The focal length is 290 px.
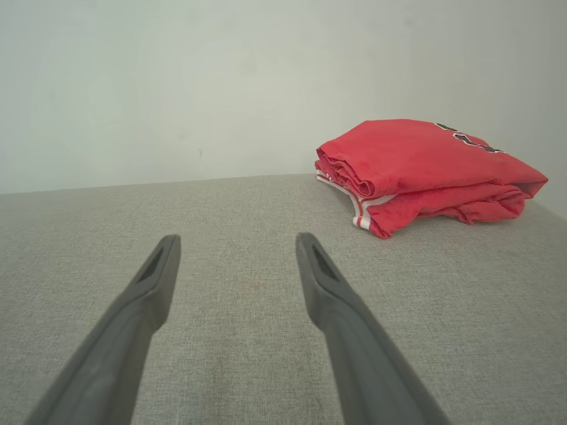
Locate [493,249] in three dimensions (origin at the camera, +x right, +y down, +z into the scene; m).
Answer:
(0.197, 0.035, 0.295)

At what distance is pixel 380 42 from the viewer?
540mm

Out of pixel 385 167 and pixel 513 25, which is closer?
pixel 385 167

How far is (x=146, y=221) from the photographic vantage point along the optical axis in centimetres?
32.9

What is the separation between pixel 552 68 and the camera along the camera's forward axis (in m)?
0.589

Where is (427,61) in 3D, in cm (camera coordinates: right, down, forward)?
(26.6, -28.0, 56.3)

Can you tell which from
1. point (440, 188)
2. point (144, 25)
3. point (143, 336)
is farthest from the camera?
point (144, 25)

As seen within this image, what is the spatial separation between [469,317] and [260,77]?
1.632ft

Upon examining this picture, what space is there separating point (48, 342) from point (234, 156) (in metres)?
0.482

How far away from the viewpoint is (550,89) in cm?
60.8

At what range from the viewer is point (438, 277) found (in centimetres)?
25.9

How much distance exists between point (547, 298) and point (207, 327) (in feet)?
0.863

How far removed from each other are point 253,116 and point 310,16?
19.8cm

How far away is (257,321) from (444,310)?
13.9 cm

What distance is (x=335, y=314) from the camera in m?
0.079

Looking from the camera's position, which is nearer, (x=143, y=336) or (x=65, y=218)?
(x=143, y=336)

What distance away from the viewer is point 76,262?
261 millimetres

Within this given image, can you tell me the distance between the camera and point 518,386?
183mm

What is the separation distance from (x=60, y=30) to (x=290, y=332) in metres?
0.644

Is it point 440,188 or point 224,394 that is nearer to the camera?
point 224,394

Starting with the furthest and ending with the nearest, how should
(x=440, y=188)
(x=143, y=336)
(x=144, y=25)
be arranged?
(x=144, y=25)
(x=440, y=188)
(x=143, y=336)

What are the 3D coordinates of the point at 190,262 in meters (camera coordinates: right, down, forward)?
(-0.087, 0.048, 0.263)

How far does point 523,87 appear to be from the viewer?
23.70 inches
